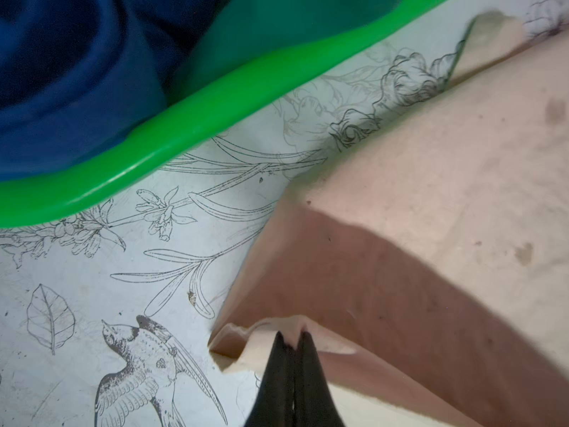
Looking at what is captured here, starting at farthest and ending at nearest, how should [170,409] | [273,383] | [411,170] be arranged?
[170,409] → [411,170] → [273,383]

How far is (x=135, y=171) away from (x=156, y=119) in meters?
0.020

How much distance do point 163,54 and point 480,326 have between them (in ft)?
0.954

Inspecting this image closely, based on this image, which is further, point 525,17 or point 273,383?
point 525,17

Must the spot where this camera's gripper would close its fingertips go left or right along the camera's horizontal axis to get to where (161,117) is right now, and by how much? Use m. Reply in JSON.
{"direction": "left", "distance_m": 0.049}

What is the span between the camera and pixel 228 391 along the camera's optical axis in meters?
0.201

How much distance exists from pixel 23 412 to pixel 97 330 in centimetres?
8.3

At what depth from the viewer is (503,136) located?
18.6 centimetres

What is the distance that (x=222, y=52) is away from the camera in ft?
0.296

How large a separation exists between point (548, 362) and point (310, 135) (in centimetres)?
28.4

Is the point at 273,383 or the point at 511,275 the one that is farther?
the point at 511,275

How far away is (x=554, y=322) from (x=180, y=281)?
1.071ft

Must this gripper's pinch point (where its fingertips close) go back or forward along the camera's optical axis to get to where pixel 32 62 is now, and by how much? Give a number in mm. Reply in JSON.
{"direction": "back", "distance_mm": 47}

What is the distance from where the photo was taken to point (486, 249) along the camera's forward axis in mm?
195

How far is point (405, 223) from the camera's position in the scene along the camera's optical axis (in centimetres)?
18.6

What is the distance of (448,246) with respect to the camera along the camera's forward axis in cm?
19.2

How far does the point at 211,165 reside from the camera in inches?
7.32

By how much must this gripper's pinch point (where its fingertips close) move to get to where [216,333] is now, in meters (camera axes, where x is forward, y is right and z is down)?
(0.097, -0.058, 0.040)

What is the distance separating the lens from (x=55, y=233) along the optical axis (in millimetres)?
186

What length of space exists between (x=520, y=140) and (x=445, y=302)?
141 millimetres

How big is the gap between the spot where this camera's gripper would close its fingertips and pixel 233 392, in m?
0.146

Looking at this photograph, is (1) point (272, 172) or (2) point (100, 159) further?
(1) point (272, 172)

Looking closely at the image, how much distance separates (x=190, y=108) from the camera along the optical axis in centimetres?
8.9

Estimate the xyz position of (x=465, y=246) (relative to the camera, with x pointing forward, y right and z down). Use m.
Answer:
(0.193, 0.151, 0.026)

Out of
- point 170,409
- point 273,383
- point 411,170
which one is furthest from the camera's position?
point 170,409

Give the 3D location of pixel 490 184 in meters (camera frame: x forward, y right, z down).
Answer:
(0.190, 0.172, -0.022)

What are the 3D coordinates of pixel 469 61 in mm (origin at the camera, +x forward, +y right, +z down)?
(186, 151, -116)
